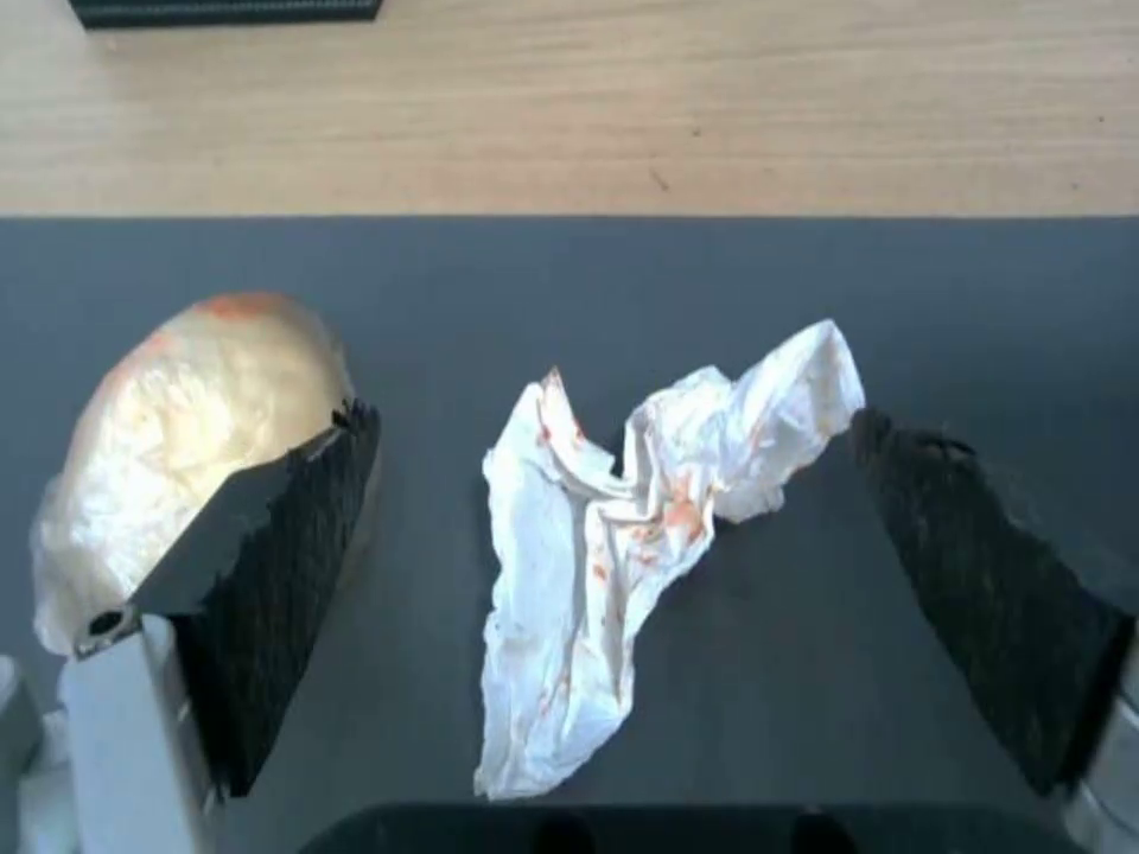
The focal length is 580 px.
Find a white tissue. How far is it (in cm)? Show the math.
Position in the image: (591, 543)
Endpoints: (499, 439), (678, 576)
Apparent span = sqrt((678 - 499)^2 + (576 - 439)^2) = 225 px
Physical span: about 6.2 cm
Distance = focal length * physical span / apparent span = 580 * 6.2 / 225 = 16.0 cm
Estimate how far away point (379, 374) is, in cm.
22.5
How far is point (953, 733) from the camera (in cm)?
15.9
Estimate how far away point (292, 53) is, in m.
0.345
